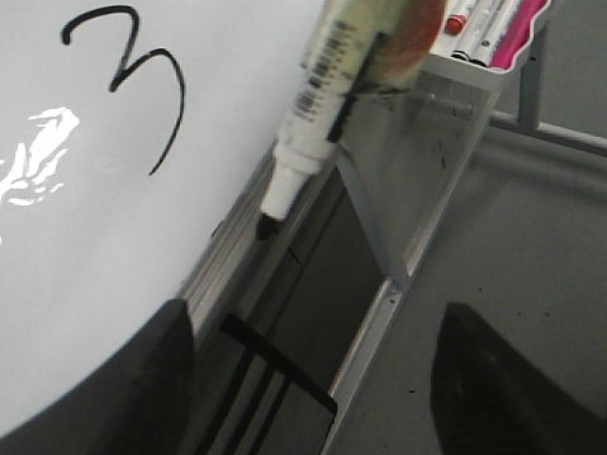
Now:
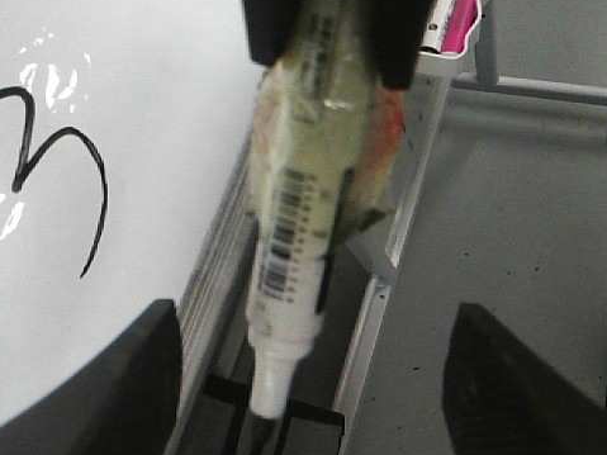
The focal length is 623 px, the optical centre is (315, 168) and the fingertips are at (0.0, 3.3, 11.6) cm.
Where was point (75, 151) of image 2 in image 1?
[164, 70]
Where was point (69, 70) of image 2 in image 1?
[172, 2]
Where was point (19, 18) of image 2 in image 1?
out of view
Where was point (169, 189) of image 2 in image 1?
[234, 120]
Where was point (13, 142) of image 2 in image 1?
[117, 51]
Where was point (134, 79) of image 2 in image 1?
[224, 21]
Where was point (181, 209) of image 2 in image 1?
[241, 140]
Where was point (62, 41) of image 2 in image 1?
out of view
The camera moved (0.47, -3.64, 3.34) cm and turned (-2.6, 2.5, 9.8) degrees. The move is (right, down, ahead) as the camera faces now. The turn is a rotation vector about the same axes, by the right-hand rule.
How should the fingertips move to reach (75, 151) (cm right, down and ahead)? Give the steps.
Same point in image 1: (164, 70)
Lens distortion: small
Corrected for the turn = (164, 70) rotated by (2.6, -2.5, -9.8) degrees = (117, 70)
Parallax in y = 70 - 151 = -81 px
Pixels from centre = 70 - 168 = -98 px
Depth = (focal length × move down - pixels from centre × move ahead) / parallax = (623 × (-3.64) - (-98) × 3.34) / (-81) = (-2267.72 - (-327.32)) / (-81) = -1940.4 / (-81) = 24.0 cm
Right of the camera = (x - centre x) × depth / focal length = (75 - 315) × 24.0 / 623 = -9.2 cm
Down from the camera = (y - centre y) × depth / focal length = (151 - 168) × 24.0 / 623 = -0.7 cm
From the fingertips = (right, down, depth) - fingertips = (-9.2, -0.7, 24.0) - (0.0, 3.3, 11.6) = (-9.2, -4.0, 12.4) cm
Between the fingers? no
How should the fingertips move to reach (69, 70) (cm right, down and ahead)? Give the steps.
Same point in image 1: (172, 2)
Lens distortion: small
Corrected for the turn = (172, 2) rotated by (2.6, -2.5, -9.8) degrees = (112, -1)
Parallax in y = -1 - 70 = -71 px
Pixels from centre = -1 - 168 = -169 px
Depth = (focal length × move down - pixels from centre × move ahead) / parallax = (623 × (-3.64) - (-169) × 3.34) / (-71) = (-2267.72 - (-564.46)) / (-71) = -1703.26 / (-71) = 24.0 cm
Right of the camera = (x - centre x) × depth / focal length = (69 - 315) × 24.0 / 623 = -9.5 cm
Down from the camera = (y - centre y) × depth / focal length = (70 - 168) × 24.0 / 623 = -3.8 cm
From the fingertips = (right, down, depth) - fingertips = (-9.5, -3.8, 24.0) - (0.0, 3.3, 11.6) = (-9.5, -7.1, 12.4) cm
Between the fingers? no
